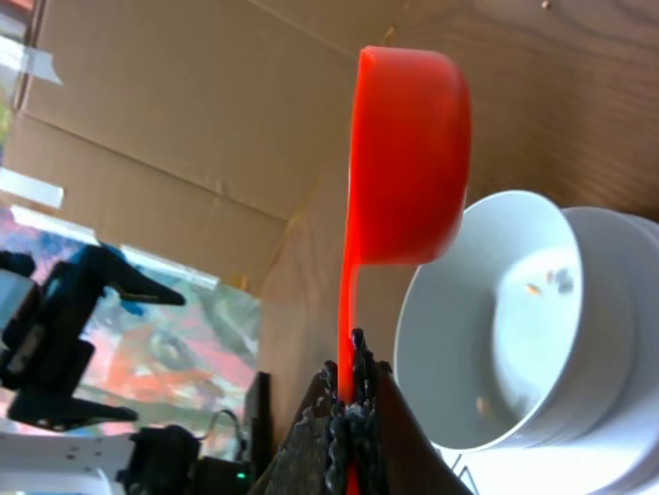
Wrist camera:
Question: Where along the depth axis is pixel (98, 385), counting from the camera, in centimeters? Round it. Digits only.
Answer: 120

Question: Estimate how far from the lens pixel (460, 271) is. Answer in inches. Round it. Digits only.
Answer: 10

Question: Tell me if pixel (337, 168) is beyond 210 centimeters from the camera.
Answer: no

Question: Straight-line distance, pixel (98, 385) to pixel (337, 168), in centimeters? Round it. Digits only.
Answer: 88

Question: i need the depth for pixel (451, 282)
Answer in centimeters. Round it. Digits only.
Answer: 25

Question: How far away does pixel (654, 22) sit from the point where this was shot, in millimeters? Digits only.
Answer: 272

